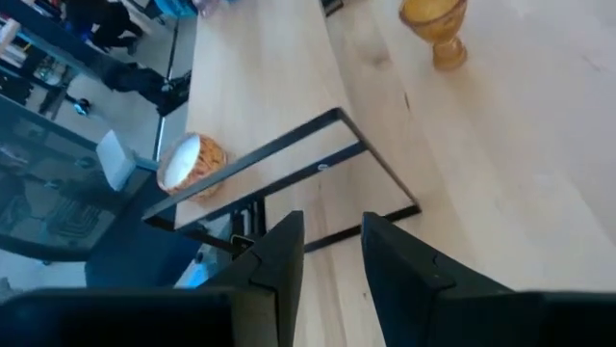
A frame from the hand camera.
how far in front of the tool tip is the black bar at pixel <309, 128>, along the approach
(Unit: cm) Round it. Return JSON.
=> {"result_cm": 11}
